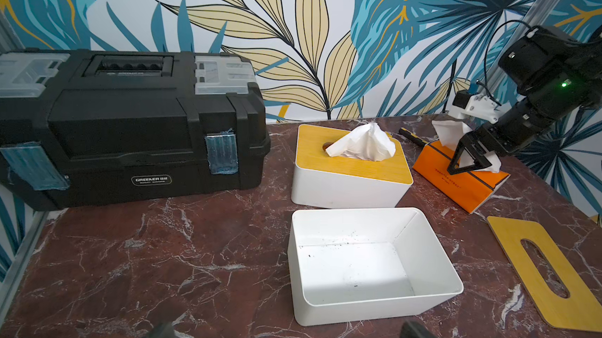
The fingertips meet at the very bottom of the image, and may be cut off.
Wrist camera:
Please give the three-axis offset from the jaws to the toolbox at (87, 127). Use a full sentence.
The TCP reaches the toolbox at (87, 127) after a tool-frame translation of 26.6 cm left, 2.5 cm up and 25.8 cm forward.
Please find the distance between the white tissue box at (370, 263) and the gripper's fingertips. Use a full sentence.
The distance separating the white tissue box at (370, 263) from the fingertips is 35.4 cm.
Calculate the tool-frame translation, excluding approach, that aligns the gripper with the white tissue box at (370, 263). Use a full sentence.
The alignment correction needed for the white tissue box at (370, 263) in the gripper's own frame is 14.6 cm right and 19.5 cm down.
